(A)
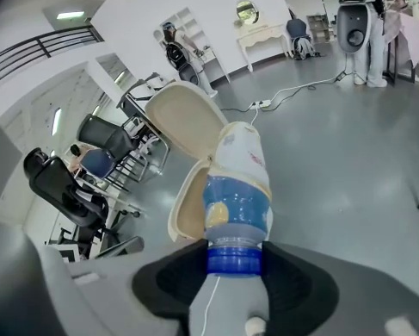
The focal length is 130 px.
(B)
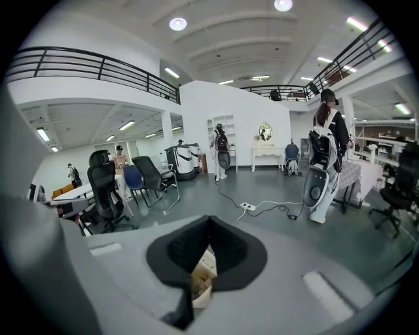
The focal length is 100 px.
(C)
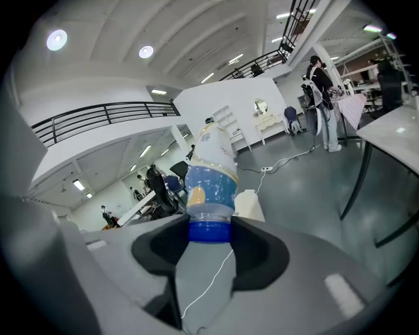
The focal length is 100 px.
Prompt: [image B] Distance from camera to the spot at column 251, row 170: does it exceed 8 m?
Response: no

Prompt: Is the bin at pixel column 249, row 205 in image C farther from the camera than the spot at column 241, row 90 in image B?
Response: no

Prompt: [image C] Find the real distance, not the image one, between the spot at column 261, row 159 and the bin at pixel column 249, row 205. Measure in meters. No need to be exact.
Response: 1.99 m

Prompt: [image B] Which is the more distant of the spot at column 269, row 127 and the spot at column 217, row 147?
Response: the spot at column 269, row 127

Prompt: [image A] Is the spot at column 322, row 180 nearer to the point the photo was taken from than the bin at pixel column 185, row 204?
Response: no

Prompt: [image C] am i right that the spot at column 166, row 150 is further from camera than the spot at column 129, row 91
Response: yes

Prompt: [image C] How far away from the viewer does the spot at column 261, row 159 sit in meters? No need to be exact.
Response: 2.41 m

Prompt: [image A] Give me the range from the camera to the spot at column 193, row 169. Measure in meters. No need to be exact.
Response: 0.43 m

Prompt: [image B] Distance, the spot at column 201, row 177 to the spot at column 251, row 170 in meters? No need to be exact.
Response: 1.68 m

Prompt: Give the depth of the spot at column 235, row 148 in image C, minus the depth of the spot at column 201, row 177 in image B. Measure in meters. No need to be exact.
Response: 1.00 m

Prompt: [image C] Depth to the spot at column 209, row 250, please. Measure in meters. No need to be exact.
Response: 1.00 m

